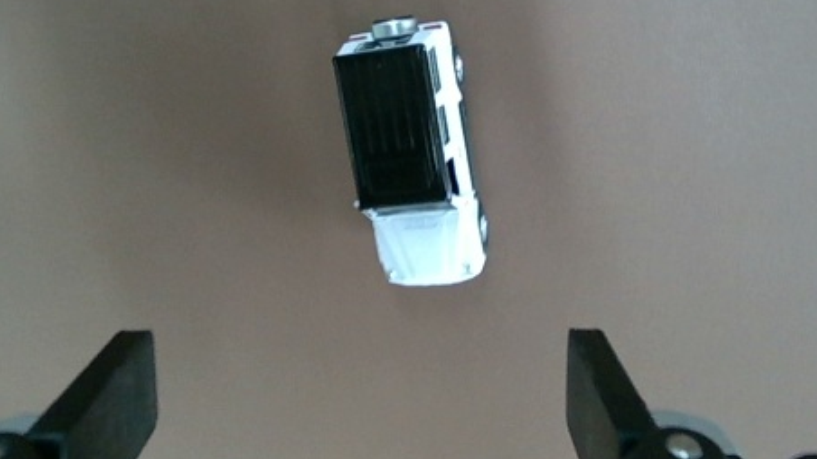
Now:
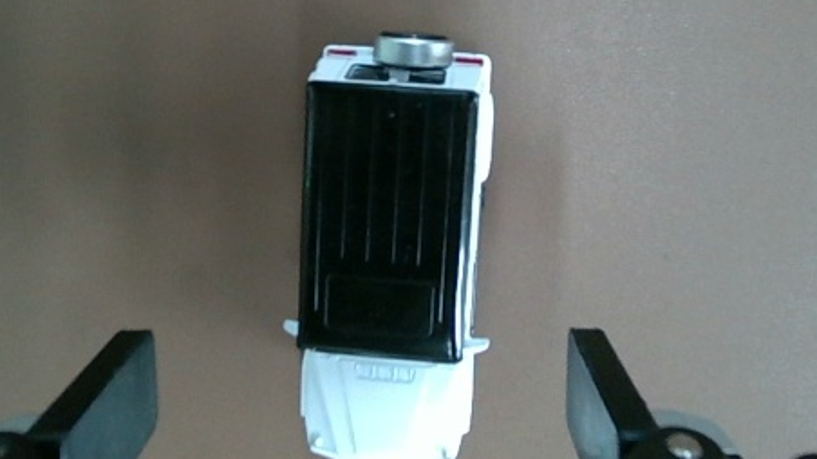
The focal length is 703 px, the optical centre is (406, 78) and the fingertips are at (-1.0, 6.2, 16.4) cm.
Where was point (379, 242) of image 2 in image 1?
[389, 140]
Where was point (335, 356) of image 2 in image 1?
[388, 217]
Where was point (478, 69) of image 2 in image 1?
[437, 30]
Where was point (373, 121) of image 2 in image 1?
[370, 72]
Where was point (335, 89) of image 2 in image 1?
[346, 58]
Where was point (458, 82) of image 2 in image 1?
[416, 40]
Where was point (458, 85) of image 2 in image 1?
[414, 42]
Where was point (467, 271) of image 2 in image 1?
[445, 146]
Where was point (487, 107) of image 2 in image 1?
[446, 50]
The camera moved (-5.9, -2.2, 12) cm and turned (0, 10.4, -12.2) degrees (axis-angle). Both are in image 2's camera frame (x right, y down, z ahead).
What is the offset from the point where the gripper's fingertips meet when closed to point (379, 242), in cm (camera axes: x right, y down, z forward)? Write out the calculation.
Match in image 1: (389, 140)
Lens distortion: small
With the camera's turn undone = (389, 140) rotated by (0, -10.4, 12.2) degrees = (247, 123)
Disparity in x = 247 - 379 = -132 px
Pixels from centre = 247 - 406 = -159 px
Depth = (focal length * move right - pixels from centre * move ahead) / disparity = (703 * (-5.9) - (-159) * 12) / (-132) = (-4147.7 - (-1908)) / (-132) = -2239.7 / (-132) = 17.0 cm
Right of the camera = (x - centre x) * depth / focal length = (379 - 406) * 17.0 / 703 = -0.7 cm
Down from the camera = (y - centre y) * depth / focal length = (242 - 78) * 17.0 / 703 = 4.0 cm
From the fingertips = (right, down, depth) - fingertips = (-0.7, 4.0, 17.0) - (-1.0, 6.2, 16.4) = (0.3, -2.2, 0.6) cm
Between the fingers? no
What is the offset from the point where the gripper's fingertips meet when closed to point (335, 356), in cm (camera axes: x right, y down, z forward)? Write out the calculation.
Match in image 1: (388, 217)
Lens distortion: small
With the camera's turn undone = (388, 217) rotated by (0, -10.4, 12.2) degrees = (229, 200)
Disparity in y = 200 - 356 = -156 px
Pixels from centre = 200 - 78 = 122 px
Depth = (focal length * move down - pixels from centre * move ahead) / disparity = (703 * (-2.2) - 122 * 12) / (-156) = (-1546.6 - 1464) / (-156) = -3010.6 / (-156) = 19.3 cm
Right of the camera = (x - centre x) * depth / focal length = (335 - 406) * 19.3 / 703 = -1.9 cm
Down from the camera = (y - centre y) * depth / focal length = (356 - 78) * 19.3 / 703 = 7.6 cm
From the fingertips = (right, down, depth) - fingertips = (-1.9, 7.6, 19.3) - (-1.0, 6.2, 16.4) = (-0.9, 1.4, 2.9) cm
Between the fingers? no
